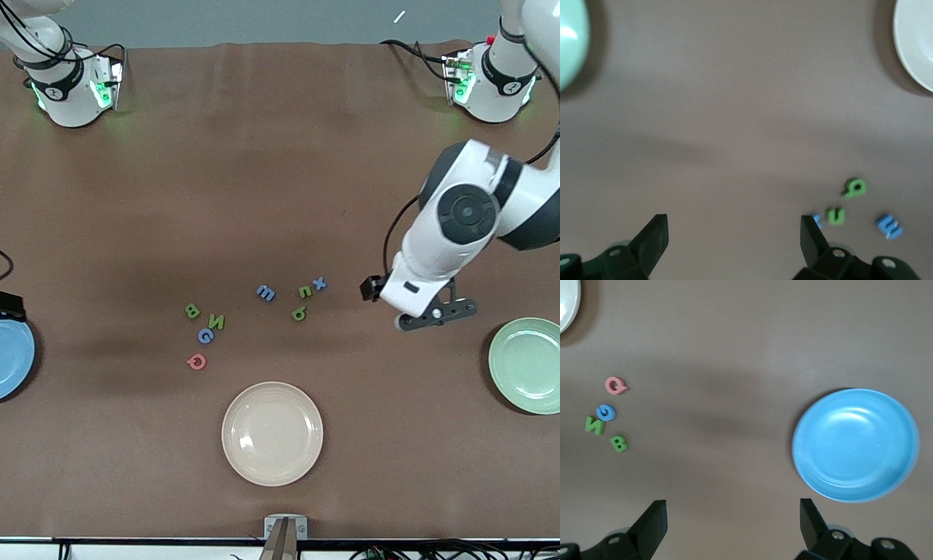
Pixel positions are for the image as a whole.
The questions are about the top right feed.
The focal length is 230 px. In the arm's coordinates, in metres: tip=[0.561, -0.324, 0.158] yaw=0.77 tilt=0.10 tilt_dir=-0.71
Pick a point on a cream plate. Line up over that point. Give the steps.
Cream plate: at (917, 46)
Where the gripper would land: (739, 165)
Gap right in the image ≈ 0.223 m
Gap up in the image ≈ 0.151 m
Image right, in the arm's axes = (cos(yaw), sin(yaw)) = (cos(0.77), sin(0.77)) = (0.718, 0.696)
Image up, in the arm's axes = (-sin(yaw), cos(yaw)) = (-0.696, 0.718)
Move = gap right · image right + gap up · image up = 0.223 · (0.718, 0.696) + 0.151 · (-0.696, 0.718) = (0.055, 0.264) m
New position = tip + move = (0.561, -0.324) + (0.055, 0.264) = (0.616, -0.060) m
Distance to move = √(0.055² + 0.264²) = 0.270 m
Lined up before moving (within 0.02 m)? 0.270 ≥ 0.02, so no
